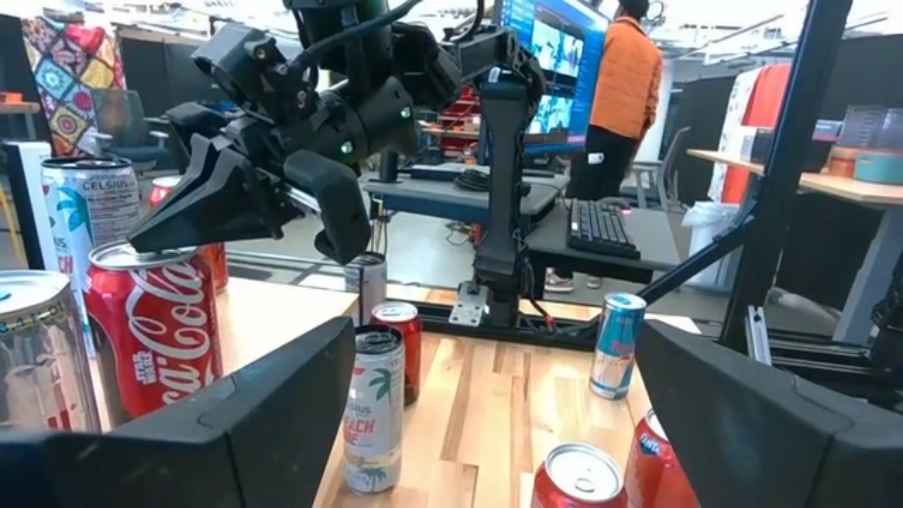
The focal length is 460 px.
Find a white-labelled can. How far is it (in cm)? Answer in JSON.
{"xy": [364, 270], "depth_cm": 58.5}
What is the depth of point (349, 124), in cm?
30.9
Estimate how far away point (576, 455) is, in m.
0.330
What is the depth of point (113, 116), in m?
4.439
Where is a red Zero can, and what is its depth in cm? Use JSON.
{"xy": [148, 297], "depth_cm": 23.8}
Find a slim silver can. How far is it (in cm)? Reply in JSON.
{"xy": [48, 401], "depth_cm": 17.7}
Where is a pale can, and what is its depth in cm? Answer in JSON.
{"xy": [625, 305], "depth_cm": 57.7}
